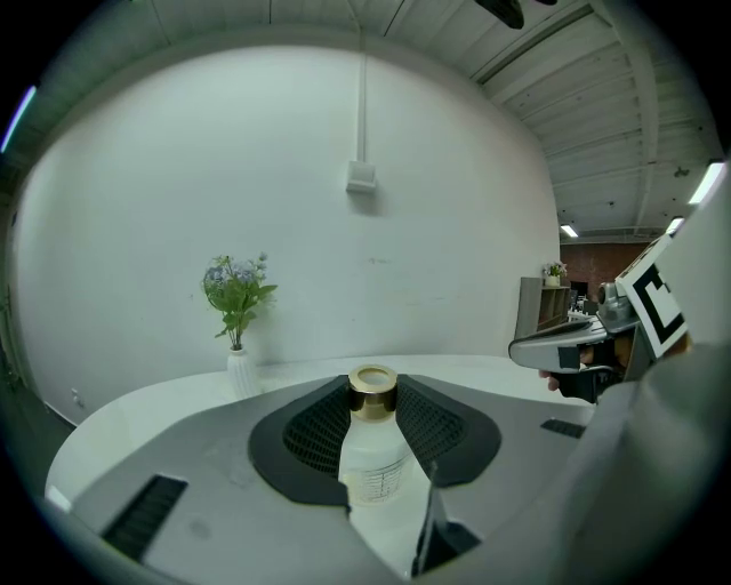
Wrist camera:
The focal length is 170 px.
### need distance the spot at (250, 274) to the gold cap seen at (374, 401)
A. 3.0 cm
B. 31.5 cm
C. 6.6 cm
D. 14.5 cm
B

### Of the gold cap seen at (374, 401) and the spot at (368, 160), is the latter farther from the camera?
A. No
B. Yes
B

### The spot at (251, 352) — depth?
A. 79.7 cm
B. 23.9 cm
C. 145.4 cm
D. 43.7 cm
D

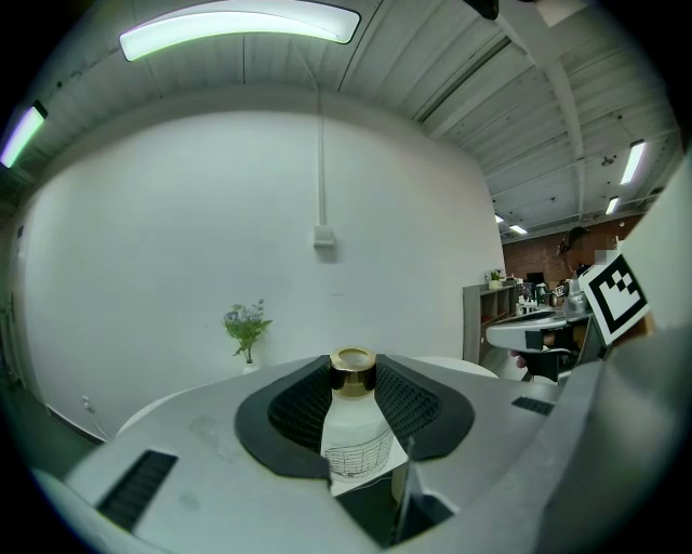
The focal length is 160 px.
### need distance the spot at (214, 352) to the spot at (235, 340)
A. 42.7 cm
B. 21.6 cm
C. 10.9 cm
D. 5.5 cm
C

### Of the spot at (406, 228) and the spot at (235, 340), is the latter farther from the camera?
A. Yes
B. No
B

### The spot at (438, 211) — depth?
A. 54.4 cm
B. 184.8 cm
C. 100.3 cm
C

